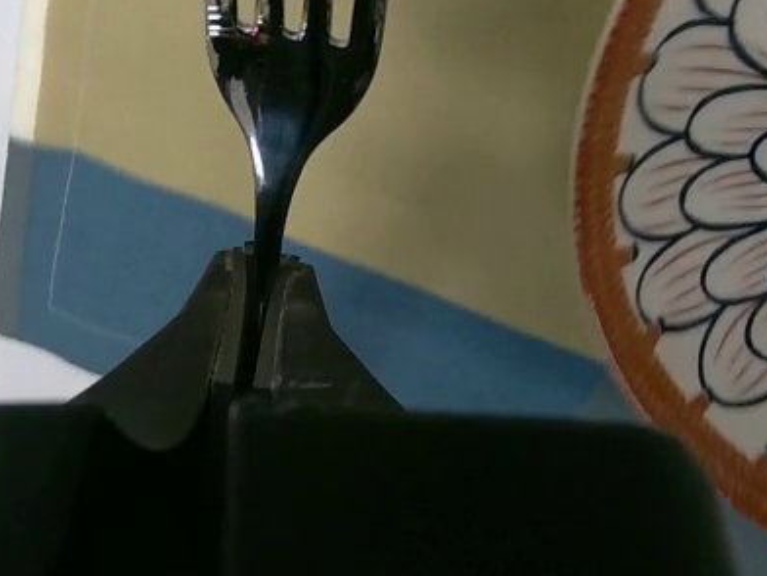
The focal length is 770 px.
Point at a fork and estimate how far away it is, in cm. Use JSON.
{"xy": [288, 81], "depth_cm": 13.1}
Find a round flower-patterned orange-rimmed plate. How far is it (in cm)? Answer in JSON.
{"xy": [746, 163], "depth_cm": 16.9}
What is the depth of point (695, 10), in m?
0.148
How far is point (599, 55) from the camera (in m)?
0.143
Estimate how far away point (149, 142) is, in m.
0.224
